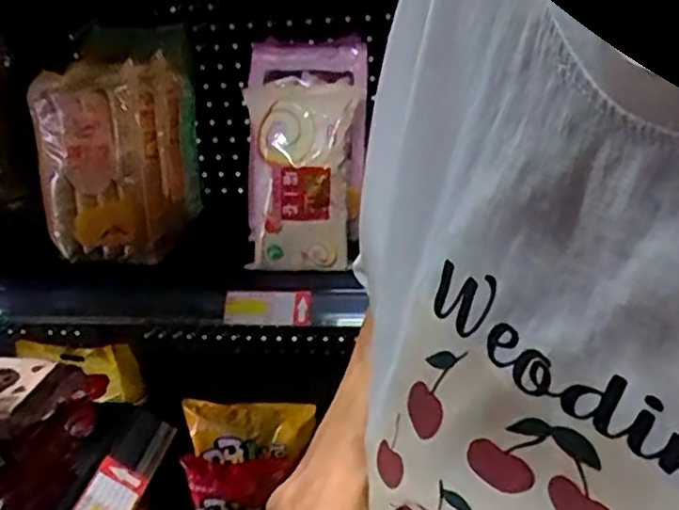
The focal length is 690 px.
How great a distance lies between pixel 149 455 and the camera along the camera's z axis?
0.562 metres

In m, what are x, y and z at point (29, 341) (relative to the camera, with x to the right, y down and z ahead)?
(-0.454, 0.126, 1.015)

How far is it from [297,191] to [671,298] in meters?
0.532

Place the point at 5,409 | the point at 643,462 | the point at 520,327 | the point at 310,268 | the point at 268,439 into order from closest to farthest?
the point at 643,462 → the point at 520,327 → the point at 5,409 → the point at 310,268 → the point at 268,439

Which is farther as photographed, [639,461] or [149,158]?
[149,158]

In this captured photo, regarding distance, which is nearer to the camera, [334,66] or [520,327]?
[520,327]

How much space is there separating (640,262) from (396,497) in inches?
6.50

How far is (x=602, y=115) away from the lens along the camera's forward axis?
21.1 cm

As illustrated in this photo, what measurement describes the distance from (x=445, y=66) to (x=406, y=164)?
0.149 ft

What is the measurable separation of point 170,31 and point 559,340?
2.267 feet

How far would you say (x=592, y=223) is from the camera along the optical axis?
21.6 cm

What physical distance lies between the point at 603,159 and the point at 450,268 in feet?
0.273

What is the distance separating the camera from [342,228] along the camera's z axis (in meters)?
0.730

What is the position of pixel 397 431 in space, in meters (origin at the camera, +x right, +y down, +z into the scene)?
(0.026, 0.078, 0.308)

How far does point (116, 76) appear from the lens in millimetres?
718

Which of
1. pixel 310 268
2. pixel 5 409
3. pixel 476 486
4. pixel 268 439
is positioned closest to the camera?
pixel 476 486

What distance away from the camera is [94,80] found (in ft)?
2.304

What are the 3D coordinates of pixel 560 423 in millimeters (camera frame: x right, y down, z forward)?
(75, 57, 236)

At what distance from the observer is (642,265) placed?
200 millimetres

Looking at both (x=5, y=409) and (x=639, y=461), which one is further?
(x=5, y=409)

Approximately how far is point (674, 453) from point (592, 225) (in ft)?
0.237

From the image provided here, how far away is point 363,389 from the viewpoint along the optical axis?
1.280 ft

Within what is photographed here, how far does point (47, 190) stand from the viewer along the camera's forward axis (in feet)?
2.341
